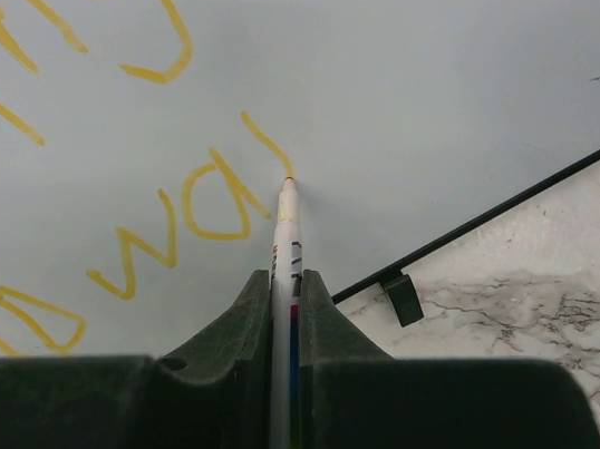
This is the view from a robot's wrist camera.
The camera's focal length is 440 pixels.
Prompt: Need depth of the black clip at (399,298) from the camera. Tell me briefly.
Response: Approximately 210 mm.

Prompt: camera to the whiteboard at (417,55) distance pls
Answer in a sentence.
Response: I'd say 164 mm.

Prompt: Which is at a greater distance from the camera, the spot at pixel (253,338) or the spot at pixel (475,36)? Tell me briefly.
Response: The spot at pixel (475,36), I'd say.

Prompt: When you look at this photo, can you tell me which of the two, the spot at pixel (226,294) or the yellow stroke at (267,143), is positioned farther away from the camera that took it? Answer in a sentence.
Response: My answer is the spot at pixel (226,294).

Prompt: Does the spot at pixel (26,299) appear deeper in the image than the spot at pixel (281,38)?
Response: yes

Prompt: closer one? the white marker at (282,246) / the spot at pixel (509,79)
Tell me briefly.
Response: Closer: the white marker at (282,246)

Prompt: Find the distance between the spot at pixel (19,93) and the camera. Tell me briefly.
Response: Around 144 mm.

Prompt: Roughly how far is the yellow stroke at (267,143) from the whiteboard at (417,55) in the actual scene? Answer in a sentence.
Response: It's about 66 mm.

